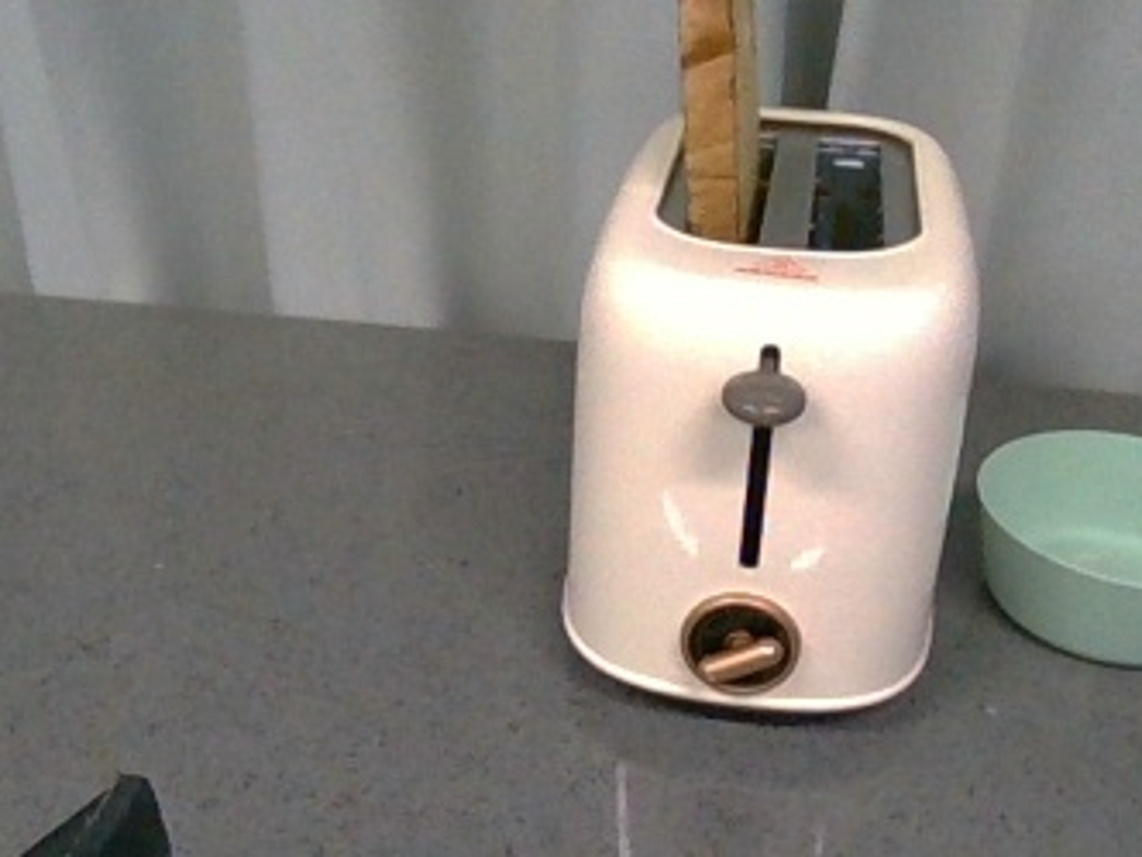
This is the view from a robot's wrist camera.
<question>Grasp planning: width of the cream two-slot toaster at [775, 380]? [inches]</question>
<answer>The physical width of the cream two-slot toaster at [775, 380] comes out to 4.7 inches.</answer>
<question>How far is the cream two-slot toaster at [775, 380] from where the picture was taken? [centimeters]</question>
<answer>Along the camera's viewing axis, the cream two-slot toaster at [775, 380] is 38.9 centimeters out.</answer>
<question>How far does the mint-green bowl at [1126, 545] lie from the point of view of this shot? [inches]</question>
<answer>The mint-green bowl at [1126, 545] is at a depth of 23.1 inches.</answer>
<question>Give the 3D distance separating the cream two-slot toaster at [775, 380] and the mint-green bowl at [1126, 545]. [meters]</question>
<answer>The direct distance between the cream two-slot toaster at [775, 380] and the mint-green bowl at [1126, 545] works out to 0.270 meters.</answer>
